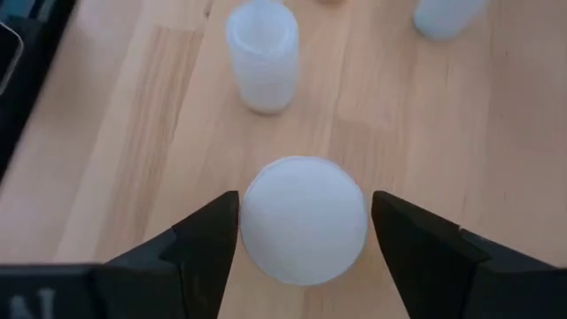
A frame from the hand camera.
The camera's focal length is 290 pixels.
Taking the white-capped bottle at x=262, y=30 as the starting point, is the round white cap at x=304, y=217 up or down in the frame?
down
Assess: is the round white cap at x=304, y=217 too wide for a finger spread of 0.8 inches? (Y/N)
Y
